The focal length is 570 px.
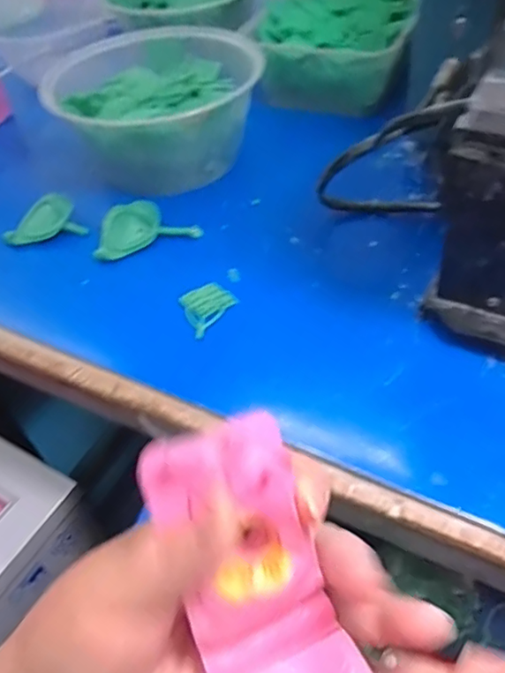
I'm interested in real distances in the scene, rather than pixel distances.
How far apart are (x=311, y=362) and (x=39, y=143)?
0.36 m

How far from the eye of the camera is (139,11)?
53.3cm

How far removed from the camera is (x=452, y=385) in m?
0.30

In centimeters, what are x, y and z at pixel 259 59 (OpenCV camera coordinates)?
(0.5, -20.8, 42.4)

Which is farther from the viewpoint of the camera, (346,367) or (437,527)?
(346,367)

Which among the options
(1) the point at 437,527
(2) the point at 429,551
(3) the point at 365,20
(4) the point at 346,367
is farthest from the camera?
(3) the point at 365,20

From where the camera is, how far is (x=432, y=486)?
0.894 feet

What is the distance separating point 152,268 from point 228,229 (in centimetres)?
6.3

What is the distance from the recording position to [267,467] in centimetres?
18.2

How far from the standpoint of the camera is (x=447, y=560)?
0.943 feet

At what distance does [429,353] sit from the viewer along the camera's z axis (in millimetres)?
321

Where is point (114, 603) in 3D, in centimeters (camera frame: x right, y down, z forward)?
(-4.0, 7.7, 16.9)

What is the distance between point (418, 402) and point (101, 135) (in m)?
0.29

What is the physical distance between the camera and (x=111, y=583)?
169 millimetres

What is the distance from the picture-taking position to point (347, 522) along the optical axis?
0.30 m

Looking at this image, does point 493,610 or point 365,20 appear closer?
point 493,610

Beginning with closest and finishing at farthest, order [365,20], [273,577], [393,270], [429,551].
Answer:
[273,577]
[429,551]
[393,270]
[365,20]

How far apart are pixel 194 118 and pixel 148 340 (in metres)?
0.16

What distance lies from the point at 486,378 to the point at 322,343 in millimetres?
91

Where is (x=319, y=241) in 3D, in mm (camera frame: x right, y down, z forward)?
(47, -67, 398)

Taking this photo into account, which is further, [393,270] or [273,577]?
[393,270]

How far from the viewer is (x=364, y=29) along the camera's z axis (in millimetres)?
492

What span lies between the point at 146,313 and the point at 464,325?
7.91 inches
